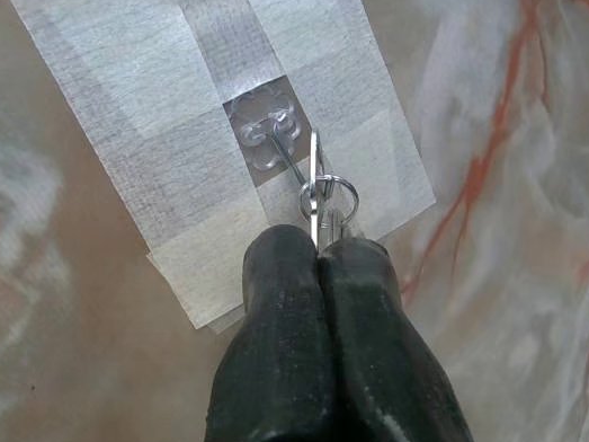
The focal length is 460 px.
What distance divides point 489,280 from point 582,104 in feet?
0.301

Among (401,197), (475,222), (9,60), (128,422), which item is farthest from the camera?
(475,222)

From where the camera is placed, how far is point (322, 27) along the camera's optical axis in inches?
5.28

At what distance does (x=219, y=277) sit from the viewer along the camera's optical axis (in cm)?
13.4

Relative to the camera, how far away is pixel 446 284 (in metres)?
0.190

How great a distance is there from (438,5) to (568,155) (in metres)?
0.108

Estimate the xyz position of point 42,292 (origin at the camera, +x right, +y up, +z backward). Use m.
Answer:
(-0.063, -0.018, -0.110)

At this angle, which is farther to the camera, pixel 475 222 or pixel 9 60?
pixel 475 222

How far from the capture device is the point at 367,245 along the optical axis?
10.4 cm

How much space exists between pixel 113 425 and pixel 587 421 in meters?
0.307

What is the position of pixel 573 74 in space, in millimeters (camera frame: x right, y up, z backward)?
(122, 64, -205)

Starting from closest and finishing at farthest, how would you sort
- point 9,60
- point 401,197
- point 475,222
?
point 9,60 → point 401,197 → point 475,222

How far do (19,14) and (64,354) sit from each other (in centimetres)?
8.2

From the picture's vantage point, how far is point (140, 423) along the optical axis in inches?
5.15

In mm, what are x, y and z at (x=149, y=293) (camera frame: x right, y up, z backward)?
(-40, -20, -124)

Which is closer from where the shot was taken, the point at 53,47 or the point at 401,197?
the point at 53,47

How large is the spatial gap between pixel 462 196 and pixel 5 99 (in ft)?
0.510

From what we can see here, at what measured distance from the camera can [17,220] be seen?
4.12 inches

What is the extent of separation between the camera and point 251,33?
0.407ft

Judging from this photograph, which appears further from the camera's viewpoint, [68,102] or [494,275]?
[494,275]

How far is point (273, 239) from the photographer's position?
4.26 inches

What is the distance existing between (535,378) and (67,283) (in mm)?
243

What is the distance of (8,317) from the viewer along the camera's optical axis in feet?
0.353
